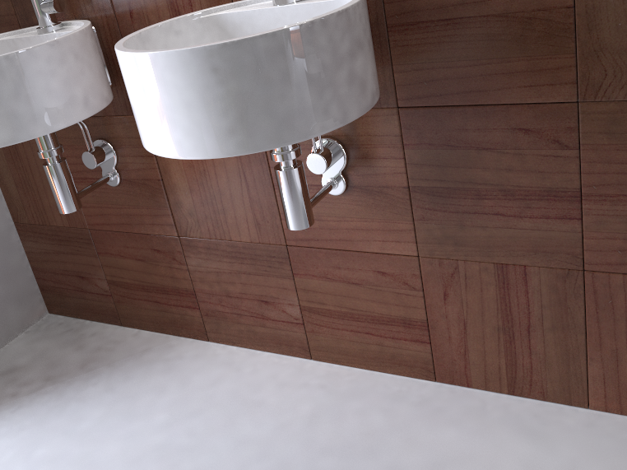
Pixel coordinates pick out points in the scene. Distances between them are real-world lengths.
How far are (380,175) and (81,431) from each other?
92 centimetres

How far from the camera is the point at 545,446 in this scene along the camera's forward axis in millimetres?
1409

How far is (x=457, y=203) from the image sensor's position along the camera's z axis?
4.58 feet

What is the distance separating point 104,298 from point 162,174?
0.53 metres

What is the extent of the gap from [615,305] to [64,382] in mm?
1342

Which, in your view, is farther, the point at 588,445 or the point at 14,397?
the point at 14,397

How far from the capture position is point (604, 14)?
1.12 metres

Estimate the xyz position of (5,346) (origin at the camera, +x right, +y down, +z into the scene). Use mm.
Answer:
(-904, 328, 2116)

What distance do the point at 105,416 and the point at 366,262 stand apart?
2.41 feet

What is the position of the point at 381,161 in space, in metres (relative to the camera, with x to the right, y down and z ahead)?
(0.13, -0.14, 1.43)

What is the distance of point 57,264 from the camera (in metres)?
2.11

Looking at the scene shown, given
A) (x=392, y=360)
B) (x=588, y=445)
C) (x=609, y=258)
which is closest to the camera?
(x=609, y=258)

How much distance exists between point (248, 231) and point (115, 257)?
48cm

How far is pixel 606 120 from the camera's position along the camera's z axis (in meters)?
1.20

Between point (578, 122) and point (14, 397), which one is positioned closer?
point (578, 122)

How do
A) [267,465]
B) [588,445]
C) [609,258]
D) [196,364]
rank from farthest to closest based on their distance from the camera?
[196,364] → [267,465] → [588,445] → [609,258]

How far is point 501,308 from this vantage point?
4.79 feet

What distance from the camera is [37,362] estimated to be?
6.58ft

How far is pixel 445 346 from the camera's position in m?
1.57

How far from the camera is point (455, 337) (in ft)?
5.07

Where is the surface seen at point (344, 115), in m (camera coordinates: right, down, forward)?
(0.05, -0.18, 1.10)

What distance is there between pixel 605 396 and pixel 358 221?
587mm
